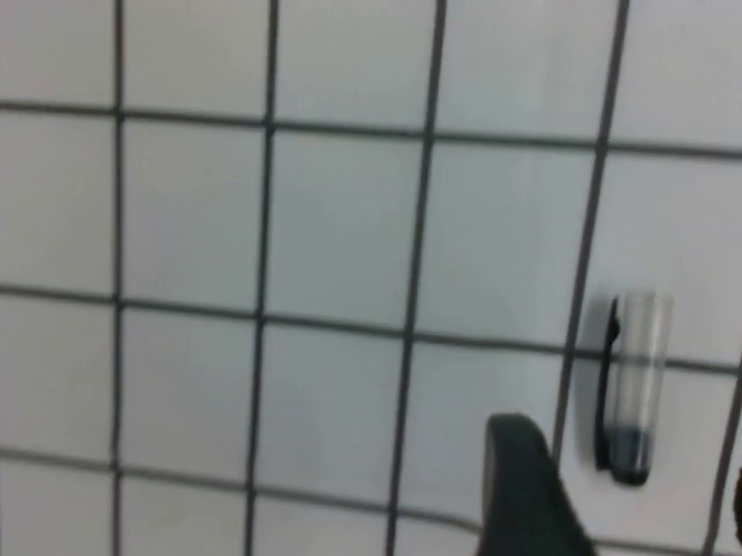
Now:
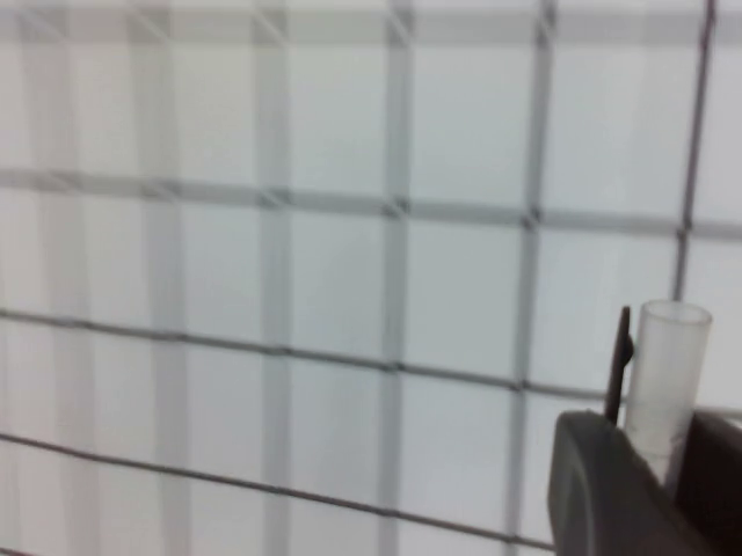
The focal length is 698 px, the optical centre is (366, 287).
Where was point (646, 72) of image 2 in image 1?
out of view
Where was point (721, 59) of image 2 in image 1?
out of view
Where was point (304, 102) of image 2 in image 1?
out of view
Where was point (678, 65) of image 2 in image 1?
out of view
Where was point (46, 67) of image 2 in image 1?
out of view
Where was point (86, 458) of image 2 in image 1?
out of view
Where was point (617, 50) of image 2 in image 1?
out of view
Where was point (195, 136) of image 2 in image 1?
out of view
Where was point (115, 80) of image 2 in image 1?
out of view
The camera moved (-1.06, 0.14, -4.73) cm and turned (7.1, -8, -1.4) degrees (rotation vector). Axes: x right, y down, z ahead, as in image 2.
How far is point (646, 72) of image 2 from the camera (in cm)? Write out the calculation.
In image 1: out of view, so can't triangulate
Estimated depth ≈ 23.3 cm
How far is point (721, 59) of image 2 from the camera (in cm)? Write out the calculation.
In image 1: out of view, so can't triangulate
Estimated depth ≈ 22.7 cm
